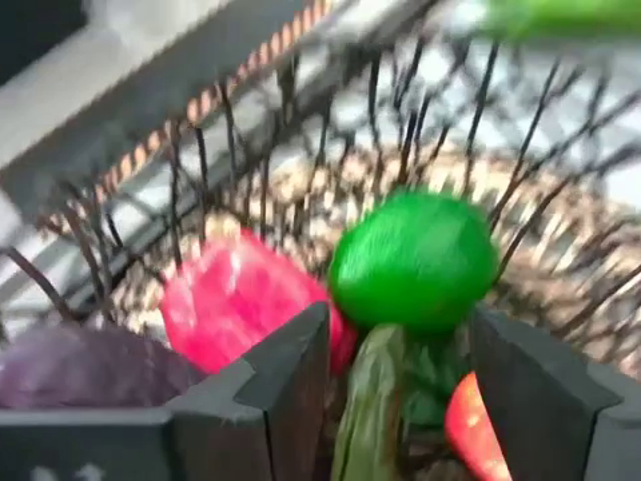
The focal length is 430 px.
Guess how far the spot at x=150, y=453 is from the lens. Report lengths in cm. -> 4 cm
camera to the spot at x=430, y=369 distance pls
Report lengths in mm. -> 190 mm
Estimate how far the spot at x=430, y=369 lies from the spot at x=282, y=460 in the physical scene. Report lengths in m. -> 0.14 m
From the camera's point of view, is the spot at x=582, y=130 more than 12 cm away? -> yes
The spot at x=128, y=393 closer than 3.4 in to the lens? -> no
